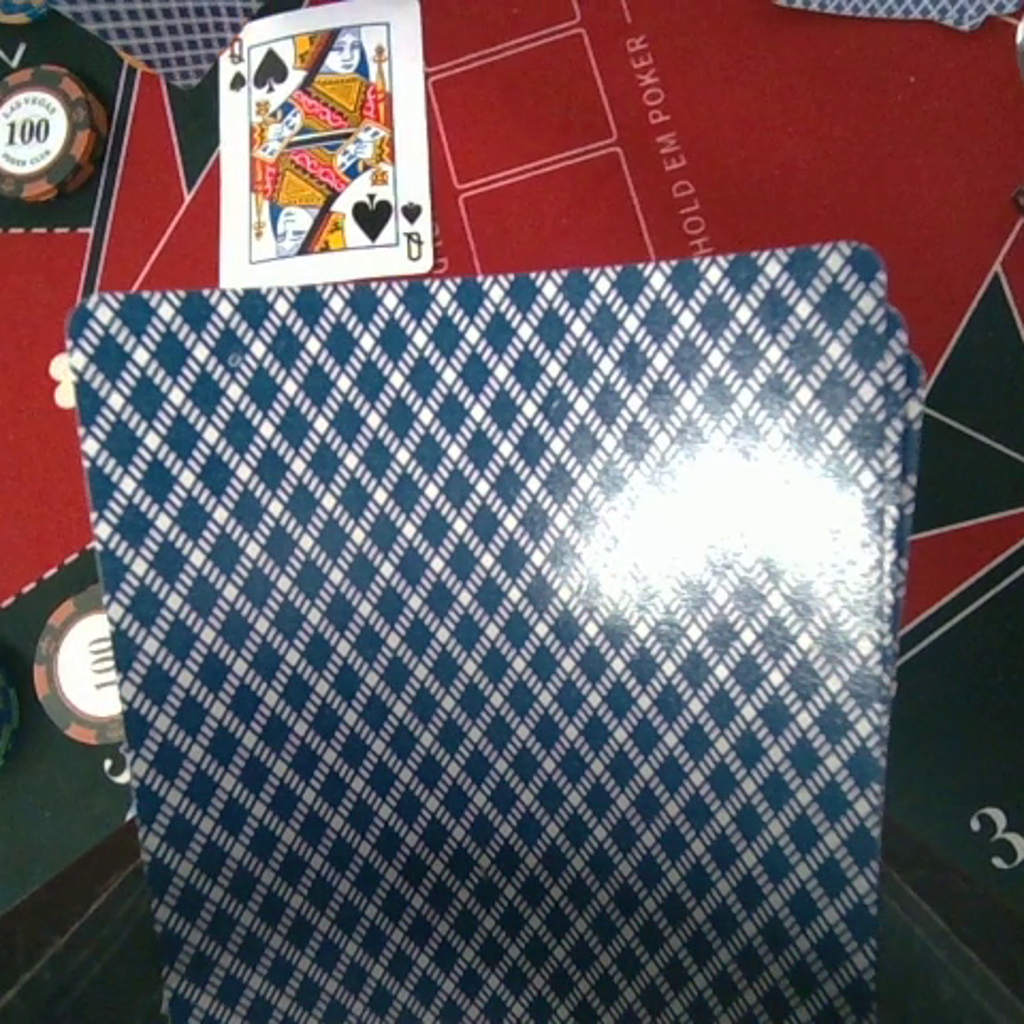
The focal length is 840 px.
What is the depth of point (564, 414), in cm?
6.3
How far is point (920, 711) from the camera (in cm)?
19.6
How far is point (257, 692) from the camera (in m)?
0.06
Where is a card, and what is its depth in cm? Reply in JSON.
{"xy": [323, 84], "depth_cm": 23.6}
